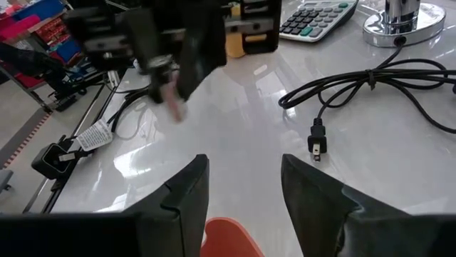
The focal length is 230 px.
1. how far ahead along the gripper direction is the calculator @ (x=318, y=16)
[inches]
15.8
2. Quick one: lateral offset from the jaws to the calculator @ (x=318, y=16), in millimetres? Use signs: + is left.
-165
